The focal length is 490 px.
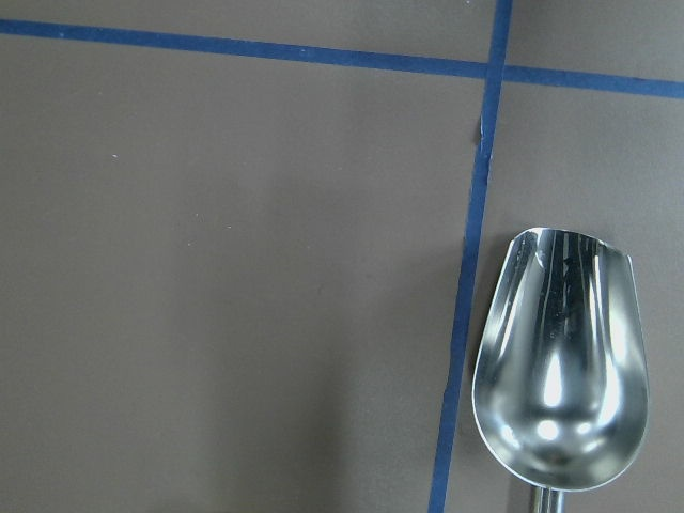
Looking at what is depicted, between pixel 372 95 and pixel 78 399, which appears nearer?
pixel 372 95

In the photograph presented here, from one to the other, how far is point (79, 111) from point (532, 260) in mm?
310

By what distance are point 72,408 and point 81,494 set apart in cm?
6.0

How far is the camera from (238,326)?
1.074 ft

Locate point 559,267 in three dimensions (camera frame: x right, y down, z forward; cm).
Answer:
(13.1, 0.8, 29.9)

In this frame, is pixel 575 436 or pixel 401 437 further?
pixel 401 437

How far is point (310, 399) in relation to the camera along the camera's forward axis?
1.067ft

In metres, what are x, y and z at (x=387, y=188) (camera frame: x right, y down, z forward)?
(0.028, -0.043, 0.317)

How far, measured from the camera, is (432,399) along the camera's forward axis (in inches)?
12.57

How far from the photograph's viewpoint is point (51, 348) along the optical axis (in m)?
0.337

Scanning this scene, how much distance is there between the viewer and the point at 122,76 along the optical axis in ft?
1.075

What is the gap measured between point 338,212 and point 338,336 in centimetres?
8.1

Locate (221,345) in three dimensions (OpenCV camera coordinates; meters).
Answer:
(-0.081, 0.060, 0.328)

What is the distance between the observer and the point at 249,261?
1.067ft

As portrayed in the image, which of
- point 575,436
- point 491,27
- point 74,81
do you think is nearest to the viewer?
point 575,436

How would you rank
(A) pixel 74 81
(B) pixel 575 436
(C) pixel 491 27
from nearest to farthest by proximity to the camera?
(B) pixel 575 436 → (C) pixel 491 27 → (A) pixel 74 81

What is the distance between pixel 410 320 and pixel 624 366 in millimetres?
127

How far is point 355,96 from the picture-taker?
31.7 centimetres

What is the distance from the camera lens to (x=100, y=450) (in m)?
0.337

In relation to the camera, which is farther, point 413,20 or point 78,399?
point 78,399

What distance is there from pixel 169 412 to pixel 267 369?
74mm

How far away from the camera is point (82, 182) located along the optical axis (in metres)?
0.332

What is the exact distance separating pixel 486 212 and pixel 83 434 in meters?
0.308
